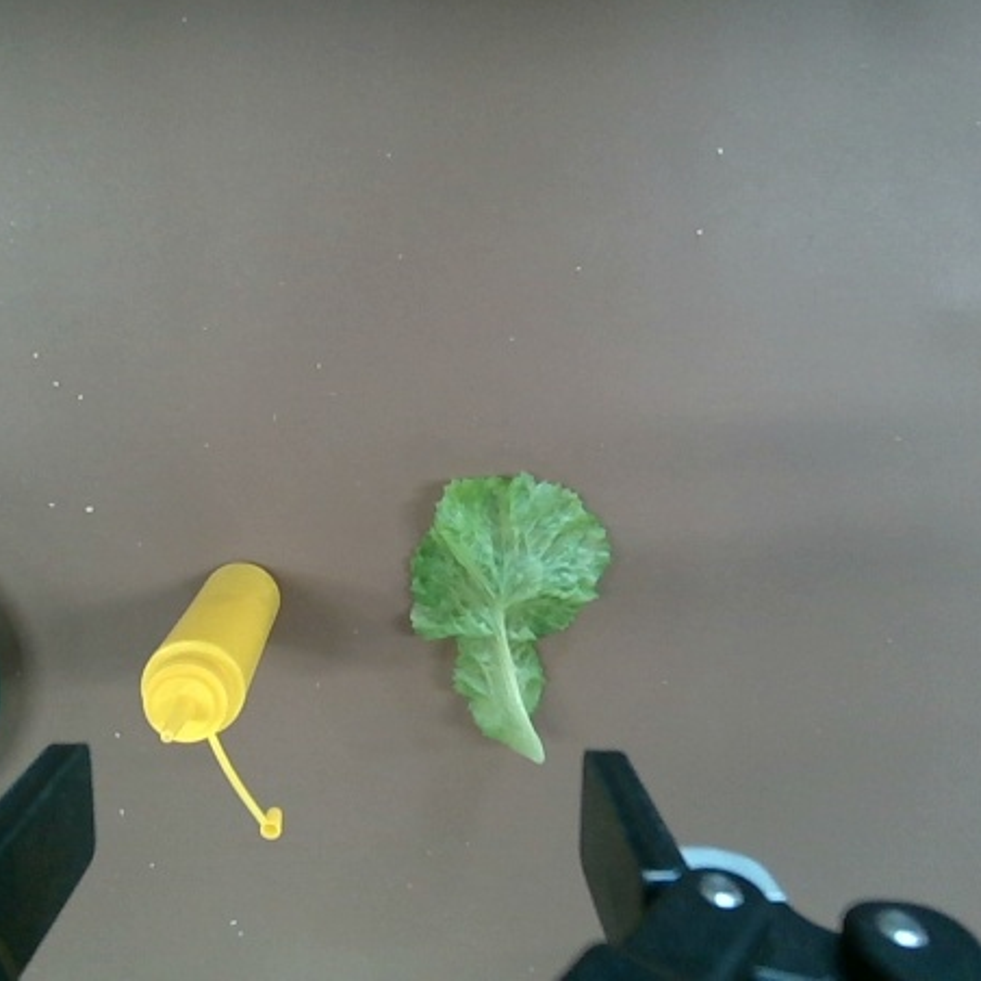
If the green lettuce leaf were nudged slightly to the right in the image, would the gap between it and the yellow squeeze bottle located at 194,682 in the photo shrink?
Answer:
No
In the image, which direction should the green lettuce leaf be nudged to increase its distance from the yellow squeeze bottle located at 194,682, right or left?
Answer:
Right
